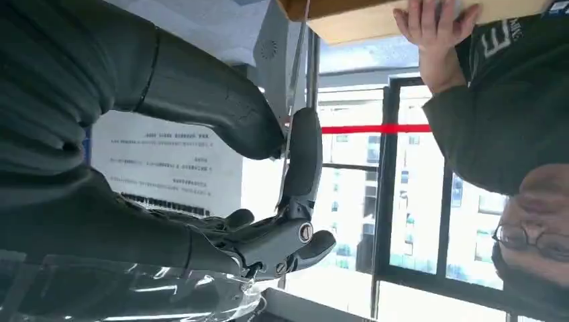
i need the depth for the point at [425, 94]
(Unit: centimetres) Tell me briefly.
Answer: The point at [425, 94] is at a depth of 349.8 centimetres.
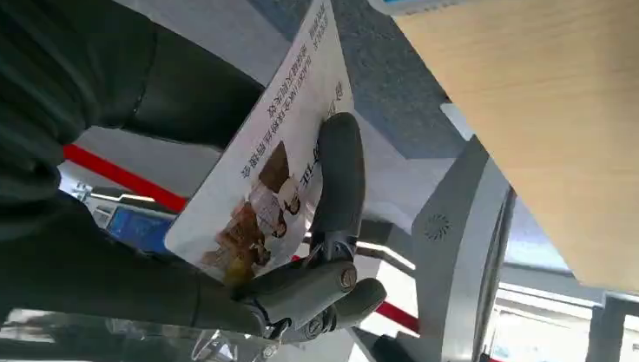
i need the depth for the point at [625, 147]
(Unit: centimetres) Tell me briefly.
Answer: The point at [625, 147] is at a depth of 21.5 centimetres.
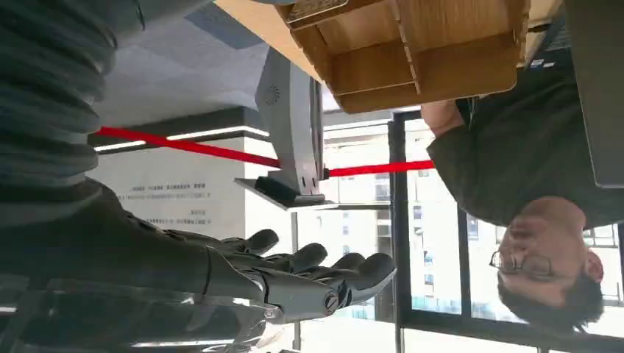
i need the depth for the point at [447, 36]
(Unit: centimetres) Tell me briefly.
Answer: The point at [447, 36] is at a depth of 34.4 centimetres.
